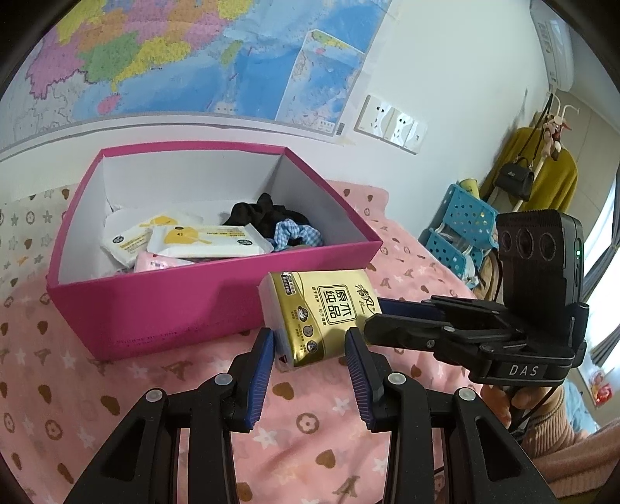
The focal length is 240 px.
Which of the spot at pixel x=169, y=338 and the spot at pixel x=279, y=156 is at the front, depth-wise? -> The spot at pixel x=169, y=338
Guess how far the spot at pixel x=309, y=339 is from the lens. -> 11.2 centimeters
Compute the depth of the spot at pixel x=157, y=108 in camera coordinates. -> 20.8 centimeters
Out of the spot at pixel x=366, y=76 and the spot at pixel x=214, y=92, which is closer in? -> The spot at pixel x=214, y=92
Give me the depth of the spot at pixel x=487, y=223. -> 63.3 centimeters
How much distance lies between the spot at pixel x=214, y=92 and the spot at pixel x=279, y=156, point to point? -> 14.0 centimeters
